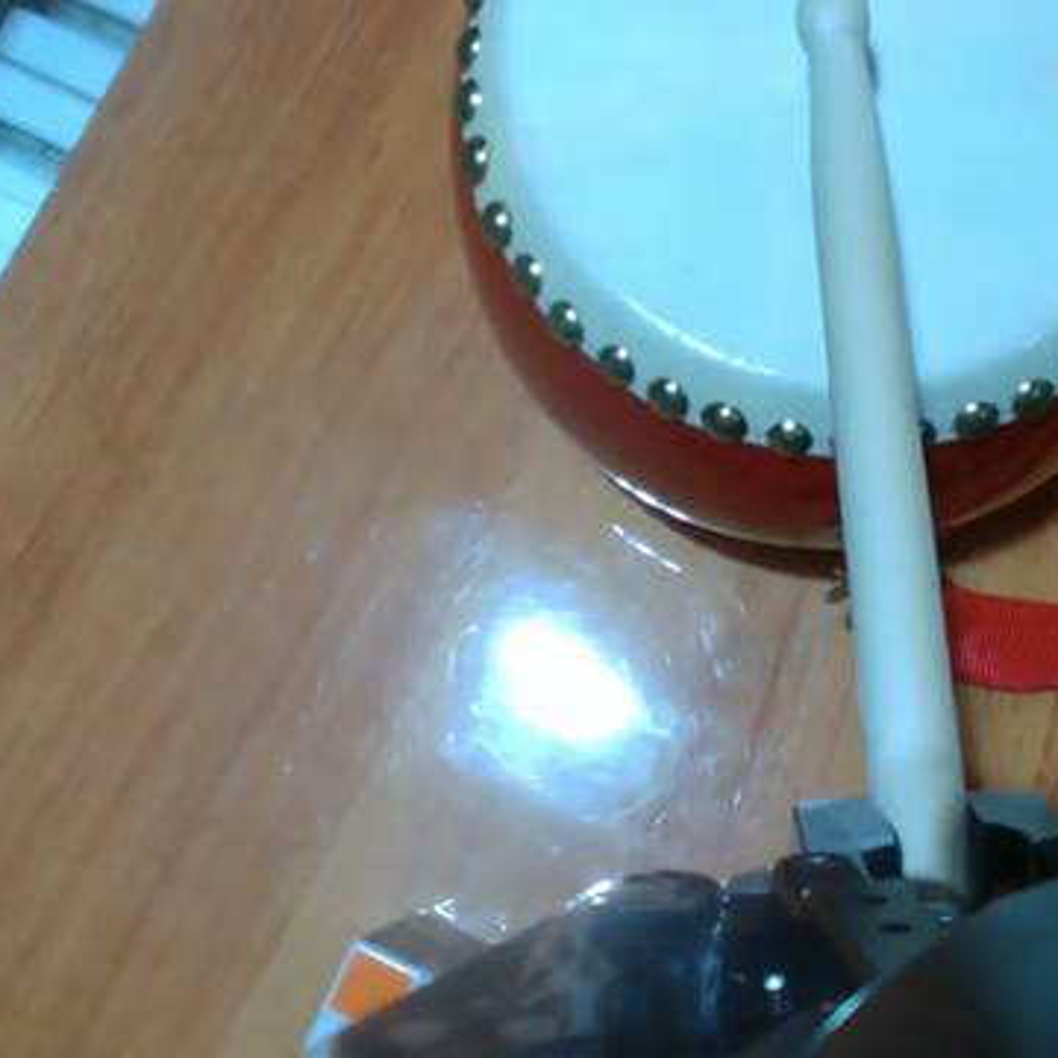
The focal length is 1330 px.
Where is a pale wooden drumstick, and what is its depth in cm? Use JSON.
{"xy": [909, 703], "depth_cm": 18.3}
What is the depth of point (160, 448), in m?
0.39
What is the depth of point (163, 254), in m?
0.40
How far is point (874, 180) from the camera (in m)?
0.23
